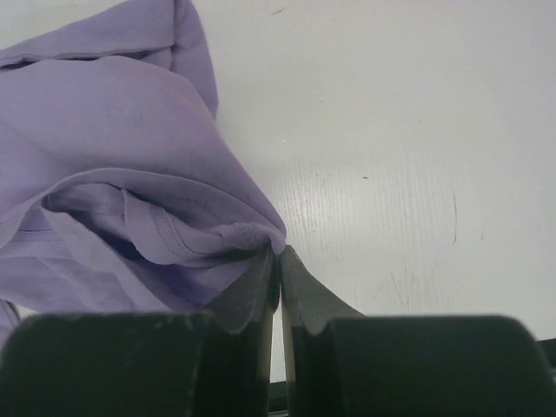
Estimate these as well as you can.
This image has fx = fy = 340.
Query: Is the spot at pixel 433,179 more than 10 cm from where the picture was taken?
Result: yes
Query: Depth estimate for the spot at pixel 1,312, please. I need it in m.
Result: Maybe 0.296 m.
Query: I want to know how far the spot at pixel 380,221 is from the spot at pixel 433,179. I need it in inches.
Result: It comes to 2.6 in.
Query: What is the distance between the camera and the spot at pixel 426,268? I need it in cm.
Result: The camera is 32.5 cm from the spot at pixel 426,268.
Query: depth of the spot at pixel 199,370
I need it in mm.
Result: Looks like 32 mm.
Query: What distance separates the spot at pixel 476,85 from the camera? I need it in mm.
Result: Estimated at 326 mm.
